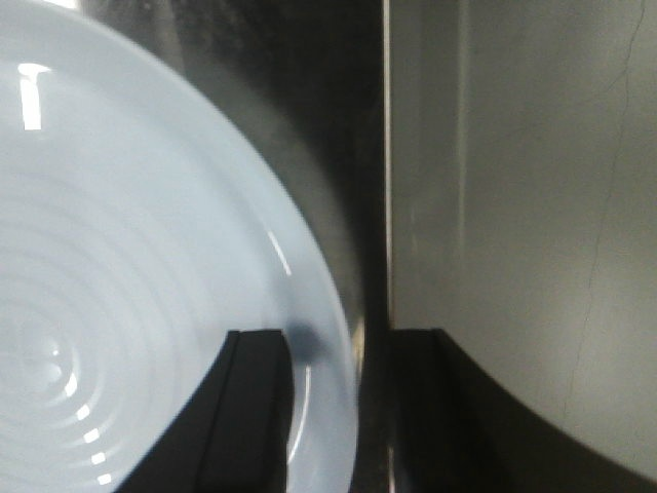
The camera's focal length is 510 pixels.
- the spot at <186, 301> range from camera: 4.8 in.
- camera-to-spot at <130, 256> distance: 4.8 in.
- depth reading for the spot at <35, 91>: 4.5 in.
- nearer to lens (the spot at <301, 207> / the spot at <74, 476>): The spot at <301, 207>.
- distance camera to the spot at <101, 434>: 5.2 in.
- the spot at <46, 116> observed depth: 4.5 in.
